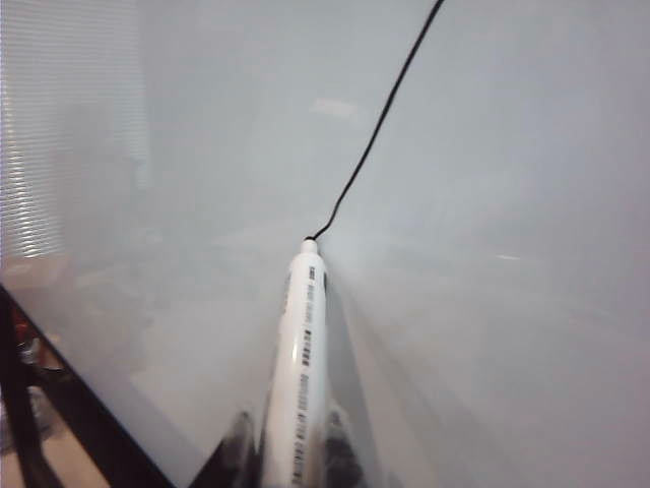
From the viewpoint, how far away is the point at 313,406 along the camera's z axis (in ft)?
0.340

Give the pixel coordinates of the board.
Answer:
(529, 203)

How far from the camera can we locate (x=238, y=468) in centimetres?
7.9

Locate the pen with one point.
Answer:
(303, 356)

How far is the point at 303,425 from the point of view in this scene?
0.098 meters
